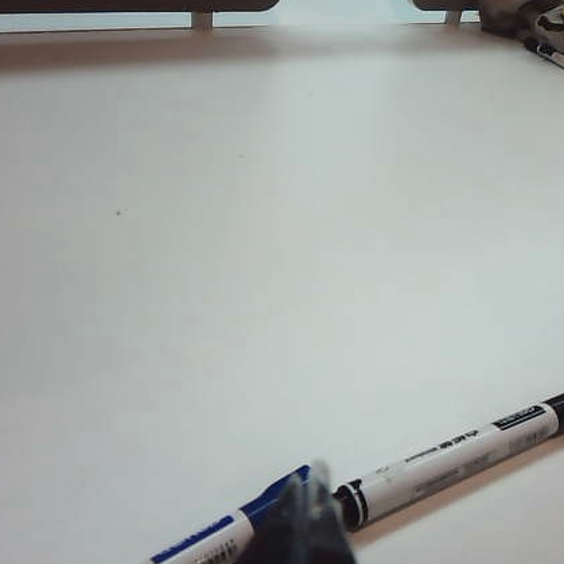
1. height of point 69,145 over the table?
It's 0.0 cm up.
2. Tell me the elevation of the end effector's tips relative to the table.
The drop is 12.8 cm.
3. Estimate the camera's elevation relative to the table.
It's 21.4 cm up.
